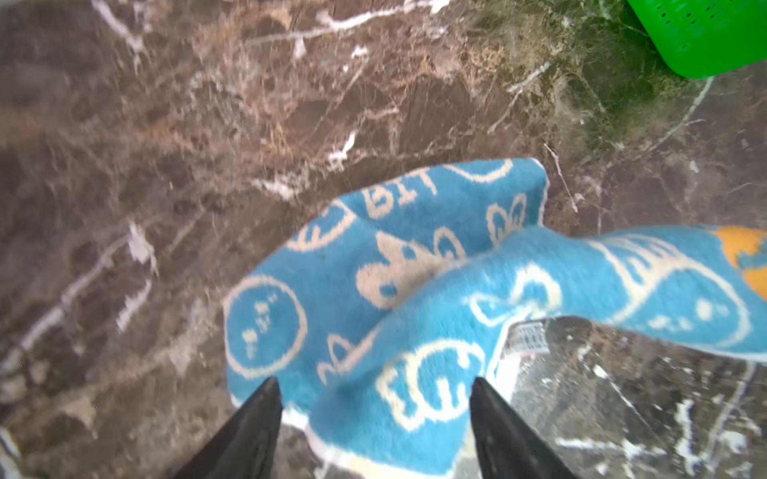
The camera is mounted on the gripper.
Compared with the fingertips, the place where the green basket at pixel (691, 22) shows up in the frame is higher.
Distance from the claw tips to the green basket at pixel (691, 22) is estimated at 34 centimetres.
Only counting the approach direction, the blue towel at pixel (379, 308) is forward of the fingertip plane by 5 centimetres.
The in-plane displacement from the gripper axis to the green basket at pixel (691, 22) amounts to 24 centimetres to the right and 13 centimetres up.
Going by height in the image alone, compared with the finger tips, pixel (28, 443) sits lower.
